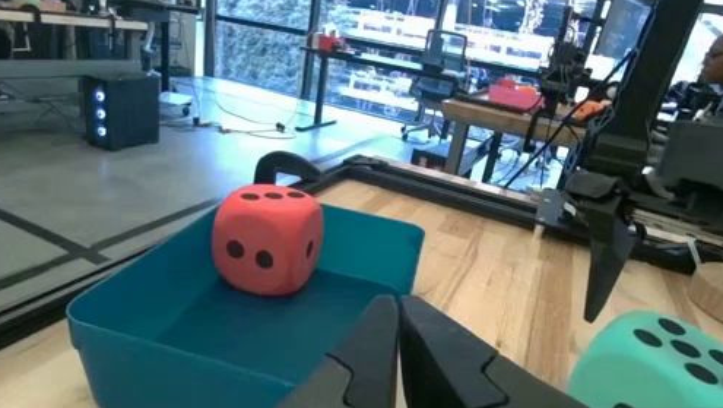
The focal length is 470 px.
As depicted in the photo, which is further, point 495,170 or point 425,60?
point 425,60

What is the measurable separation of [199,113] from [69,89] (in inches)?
47.82

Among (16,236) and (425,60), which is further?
(425,60)

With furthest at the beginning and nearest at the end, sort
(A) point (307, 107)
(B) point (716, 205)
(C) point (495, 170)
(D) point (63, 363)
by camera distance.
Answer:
(A) point (307, 107)
(C) point (495, 170)
(D) point (63, 363)
(B) point (716, 205)

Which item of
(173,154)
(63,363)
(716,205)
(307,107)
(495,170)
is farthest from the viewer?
(307,107)

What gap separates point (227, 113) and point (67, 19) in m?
1.81

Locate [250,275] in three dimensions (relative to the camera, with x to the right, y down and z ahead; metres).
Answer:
(-0.097, 0.062, 0.408)

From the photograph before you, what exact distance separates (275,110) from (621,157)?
4767mm

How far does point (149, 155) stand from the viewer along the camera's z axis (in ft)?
11.06

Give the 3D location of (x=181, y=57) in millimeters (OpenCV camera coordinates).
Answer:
(-1979, -1602, 5266)

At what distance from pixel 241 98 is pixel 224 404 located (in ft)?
16.74

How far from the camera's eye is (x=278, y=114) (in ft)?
15.89

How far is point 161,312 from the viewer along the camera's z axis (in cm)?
35.0

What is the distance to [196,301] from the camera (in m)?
0.39

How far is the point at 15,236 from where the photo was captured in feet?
6.77

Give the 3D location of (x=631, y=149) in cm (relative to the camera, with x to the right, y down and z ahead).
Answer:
(20.0, -4.0, 35.3)

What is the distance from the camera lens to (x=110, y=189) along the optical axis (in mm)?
2716

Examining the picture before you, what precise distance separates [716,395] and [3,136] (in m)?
4.08

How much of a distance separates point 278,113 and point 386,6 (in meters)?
1.46

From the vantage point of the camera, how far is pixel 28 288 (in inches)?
68.17

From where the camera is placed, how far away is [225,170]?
3.33 metres

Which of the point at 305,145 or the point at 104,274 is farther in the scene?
the point at 305,145

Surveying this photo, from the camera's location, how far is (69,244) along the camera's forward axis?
207.0 centimetres
